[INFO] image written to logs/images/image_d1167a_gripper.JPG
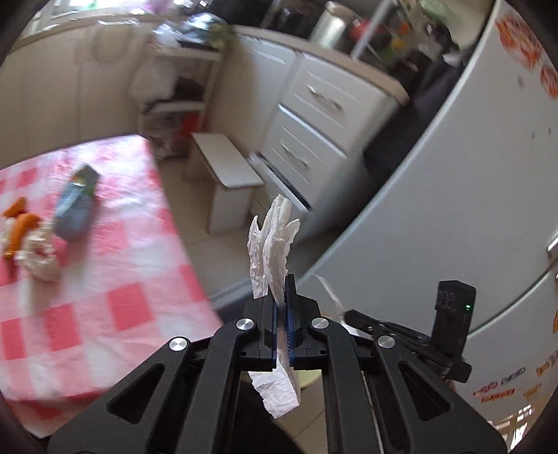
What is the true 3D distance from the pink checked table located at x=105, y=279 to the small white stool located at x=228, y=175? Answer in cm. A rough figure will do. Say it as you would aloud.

fifty-nine centimetres

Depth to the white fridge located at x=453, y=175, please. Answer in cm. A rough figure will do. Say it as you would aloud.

twenty-eight centimetres

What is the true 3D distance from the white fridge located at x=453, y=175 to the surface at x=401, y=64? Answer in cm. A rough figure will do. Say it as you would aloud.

seventy centimetres

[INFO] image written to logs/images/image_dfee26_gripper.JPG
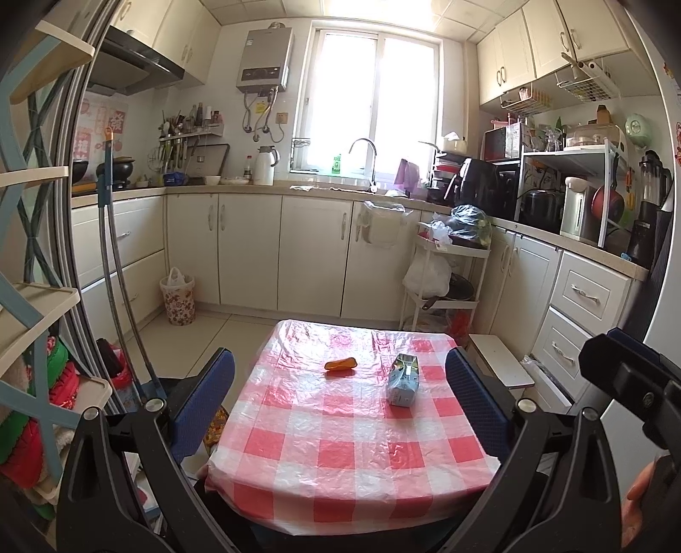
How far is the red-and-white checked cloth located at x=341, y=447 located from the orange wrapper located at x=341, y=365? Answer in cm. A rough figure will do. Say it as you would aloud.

twenty-one centimetres

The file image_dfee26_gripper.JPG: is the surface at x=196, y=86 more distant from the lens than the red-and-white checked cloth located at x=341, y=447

yep

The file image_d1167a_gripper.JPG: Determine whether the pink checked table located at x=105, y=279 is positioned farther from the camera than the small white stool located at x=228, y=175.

nope

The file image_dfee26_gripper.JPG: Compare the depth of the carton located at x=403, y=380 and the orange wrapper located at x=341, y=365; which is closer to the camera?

the carton

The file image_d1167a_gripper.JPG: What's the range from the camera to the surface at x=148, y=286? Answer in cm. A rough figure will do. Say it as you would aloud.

twenty-three centimetres

